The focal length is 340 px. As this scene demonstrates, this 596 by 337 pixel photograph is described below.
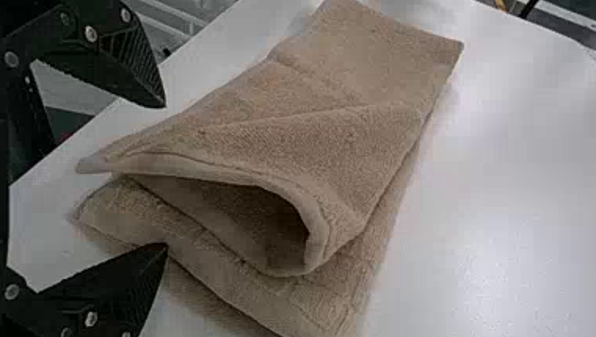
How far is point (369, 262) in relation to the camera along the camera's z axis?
22.1cm

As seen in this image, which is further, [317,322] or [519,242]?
[519,242]

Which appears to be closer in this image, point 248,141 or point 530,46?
point 248,141

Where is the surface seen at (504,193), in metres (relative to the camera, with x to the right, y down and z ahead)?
(0.189, 0.023, 0.312)

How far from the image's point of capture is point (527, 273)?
0.837ft

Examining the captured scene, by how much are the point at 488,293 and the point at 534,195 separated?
0.463 feet

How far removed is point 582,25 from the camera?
4.357 meters

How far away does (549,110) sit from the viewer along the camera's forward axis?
0.453 meters

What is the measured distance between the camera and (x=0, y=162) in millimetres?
97

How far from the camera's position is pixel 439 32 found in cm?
53.9

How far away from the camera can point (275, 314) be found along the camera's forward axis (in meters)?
0.184

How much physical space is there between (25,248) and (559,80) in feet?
2.228

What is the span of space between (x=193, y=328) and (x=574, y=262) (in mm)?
298

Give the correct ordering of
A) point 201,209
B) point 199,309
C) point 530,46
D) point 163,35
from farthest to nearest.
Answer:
point 163,35
point 530,46
point 201,209
point 199,309

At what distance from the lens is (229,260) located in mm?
195

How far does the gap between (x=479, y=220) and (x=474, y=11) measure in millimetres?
540

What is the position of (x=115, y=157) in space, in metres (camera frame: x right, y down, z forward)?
(-0.112, -0.007, 0.207)

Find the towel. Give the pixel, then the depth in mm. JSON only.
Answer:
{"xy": [348, 90], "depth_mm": 335}
